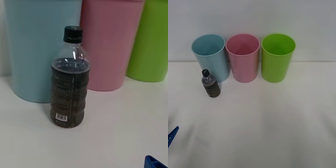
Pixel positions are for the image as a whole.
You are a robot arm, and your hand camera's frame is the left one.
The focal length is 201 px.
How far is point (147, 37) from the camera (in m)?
0.532
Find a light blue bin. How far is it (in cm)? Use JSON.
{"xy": [39, 39], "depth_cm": 38.1}
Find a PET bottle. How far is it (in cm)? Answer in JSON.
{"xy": [69, 90], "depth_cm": 34.6}
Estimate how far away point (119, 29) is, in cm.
44.3
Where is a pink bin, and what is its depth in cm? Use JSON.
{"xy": [111, 37], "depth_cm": 45.0}
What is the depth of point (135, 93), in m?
0.537
